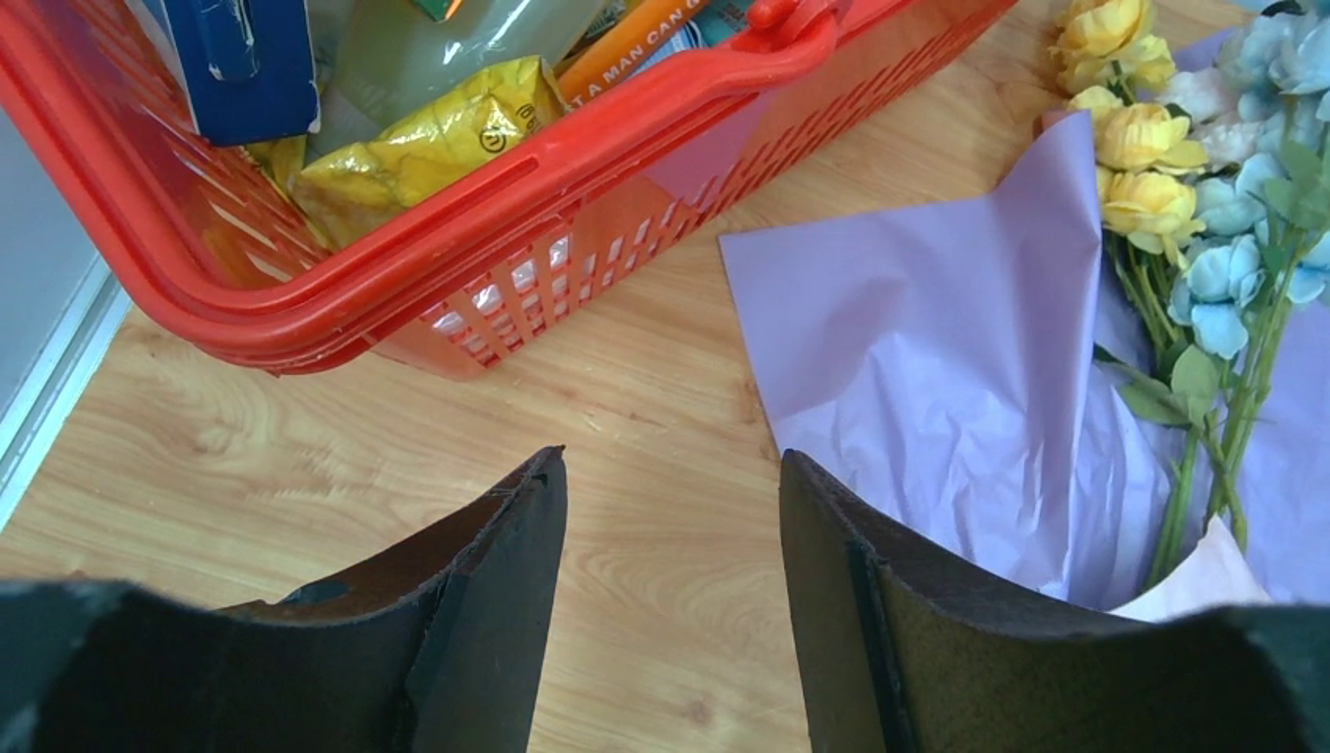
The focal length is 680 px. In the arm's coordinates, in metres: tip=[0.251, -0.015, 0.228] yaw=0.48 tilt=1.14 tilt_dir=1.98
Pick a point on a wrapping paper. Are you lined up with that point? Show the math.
Wrapping paper: at (926, 312)
Spot straight below the gripper: (610, 512)
Offset right in the image ≈ 0.186 m
Offset up in the image ≈ 0.121 m
Image right, in the arm's axes = (cos(yaw), sin(yaw)) = (cos(0.48), sin(0.48)) = (0.887, 0.462)
Image up, in the arm's axes = (-sin(yaw), cos(yaw)) = (-0.462, 0.887)
Move = offset right × image right + offset up × image up = 0.186 × (0.887, 0.462) + 0.121 × (-0.462, 0.887) = (0.109, 0.193) m
Goal = tip + move = (0.251, -0.015) + (0.109, 0.193) = (0.360, 0.178) m
Distance to move = √(0.109² + 0.193²) = 0.222 m
Lined up (within 0.02 m)? 0.222 ≥ 0.02, so no
